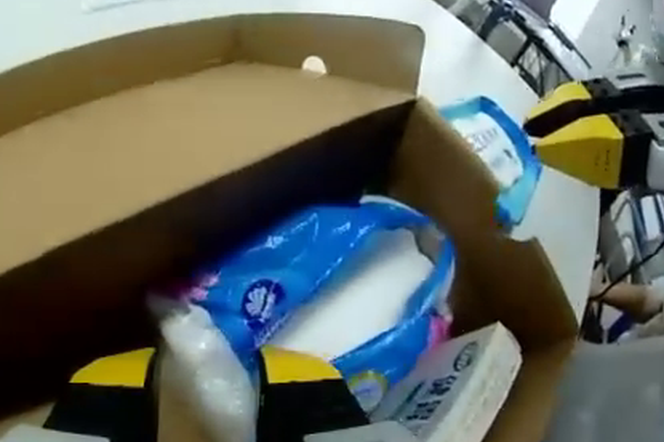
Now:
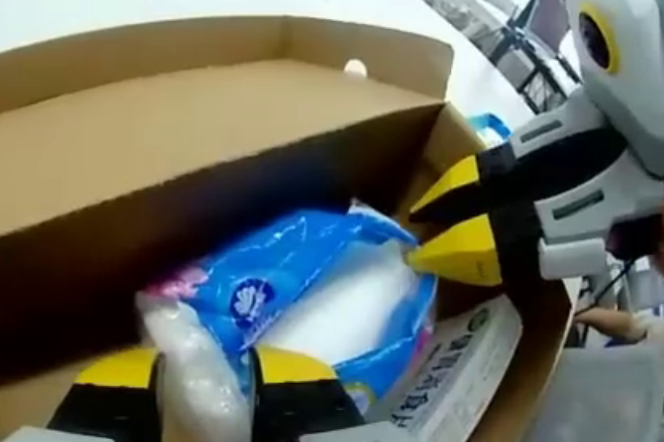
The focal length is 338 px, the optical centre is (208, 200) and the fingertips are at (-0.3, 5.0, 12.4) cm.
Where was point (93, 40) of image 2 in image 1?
[38, 69]
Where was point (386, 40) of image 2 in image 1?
[344, 31]
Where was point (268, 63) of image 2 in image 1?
[219, 71]
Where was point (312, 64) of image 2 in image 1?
[271, 66]
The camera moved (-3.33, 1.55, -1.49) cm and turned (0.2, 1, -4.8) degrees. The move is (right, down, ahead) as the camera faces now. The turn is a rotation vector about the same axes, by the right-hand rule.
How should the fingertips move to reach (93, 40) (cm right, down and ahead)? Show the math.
In image 1: (38, 69)
Lens distortion: too large to triangulate
Depth ≈ 19.6 cm
Right of the camera ≈ -7.5 cm
Down from the camera ≈ -10.5 cm
From the fingertips = (right, down, depth) − fingertips = (-7.5, -10.5, 19.6) − (-0.3, 5.0, 12.4) = (-7.2, -15.5, 7.2) cm
Between the fingers? no
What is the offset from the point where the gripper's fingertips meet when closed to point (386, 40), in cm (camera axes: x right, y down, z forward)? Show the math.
In image 1: (344, 31)
Lens distortion: too large to triangulate
Depth ≈ 18.9 cm
Right of the camera ≈ 12.2 cm
Down from the camera ≈ -10.9 cm
From the fingertips = (right, down, depth) − fingertips = (12.2, -10.9, 18.9) − (-0.3, 5.0, 12.4) = (12.5, -15.9, 6.5) cm
Between the fingers? no
